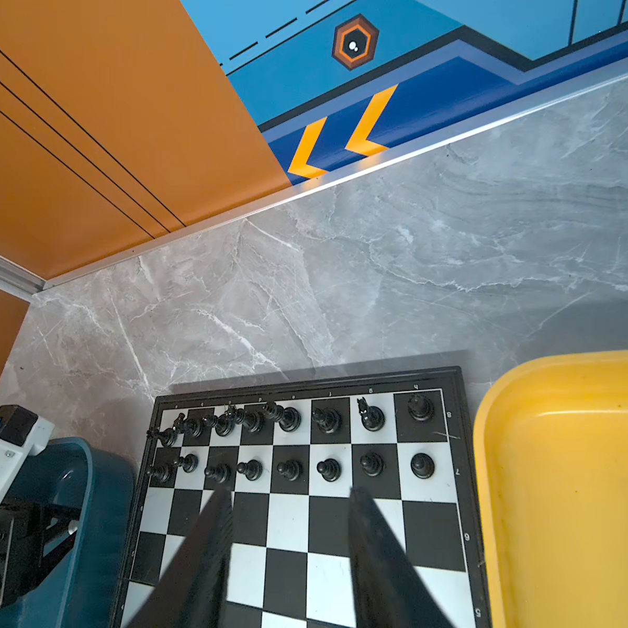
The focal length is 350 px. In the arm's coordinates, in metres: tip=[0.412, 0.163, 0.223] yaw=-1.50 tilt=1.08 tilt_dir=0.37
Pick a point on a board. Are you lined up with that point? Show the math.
Board: pixel (424, 522)
Where the gripper would land if it went straight down: (418, 517)
Gap right in the picture ≈ 0.004 m
Gap up in the picture ≈ -0.003 m
Picture right, in the arm's axes = (cos(yaw), sin(yaw)) = (cos(-1.50), sin(-1.50)) = (0.071, -0.997)
Picture up, in the arm's axes = (-sin(yaw), cos(yaw)) = (0.997, 0.071)
Move = gap right × picture right + gap up × picture up = 0.004 × (0.071, -0.997) + (-0.003) × (0.997, 0.071) = (-0.003, -0.004) m
Goal = tip + move = (0.412, 0.163) + (-0.003, -0.004) = (0.409, 0.159) m
Distance to move = √((-0.003)² + (-0.004)²) = 0.005 m
Lined up (within 0.02 m)? 0.005 < 0.02, so yes
